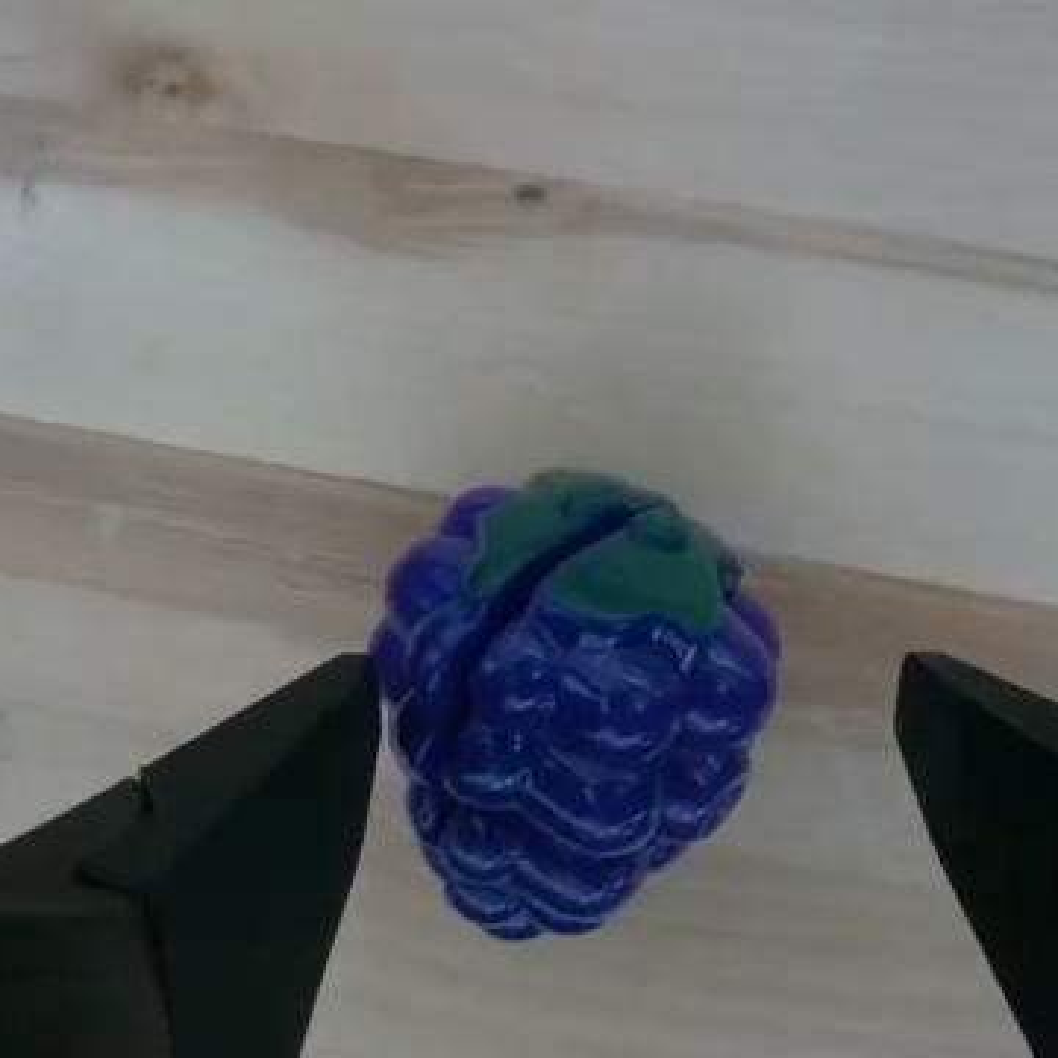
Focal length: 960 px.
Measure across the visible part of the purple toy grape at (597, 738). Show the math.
Physical size ≈ 5.3 cm
Opposite edges: (533, 476), (634, 890)
Apparent size = sqrt((634 - 533)^2 + (890 - 476)^2) = 426 px
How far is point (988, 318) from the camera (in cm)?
13.1
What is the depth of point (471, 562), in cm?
11.4
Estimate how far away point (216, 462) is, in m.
0.148
